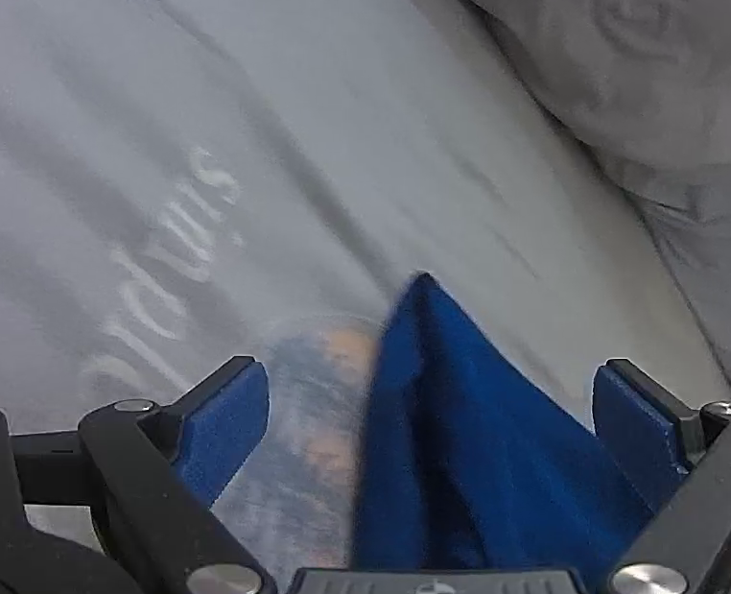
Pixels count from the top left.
(1) Find the distance between the surface at (459,244) and the camera.
(A) 20 cm
(B) 35 cm
Solution: B
(2) Which has the lower depth value, the surface at (48,29) or the surface at (605,334)?
(A) the surface at (48,29)
(B) the surface at (605,334)
Solution: A
(3) Work out how far the surface at (557,7) is from the camera's viewpoint.
(A) 132 cm
(B) 52 cm
(C) 83 cm
(D) 33 cm
Solution: B
(4) Calculate the distance from the surface at (390,75) to the surface at (48,29).
(A) 13 cm
(B) 22 cm
Solution: B
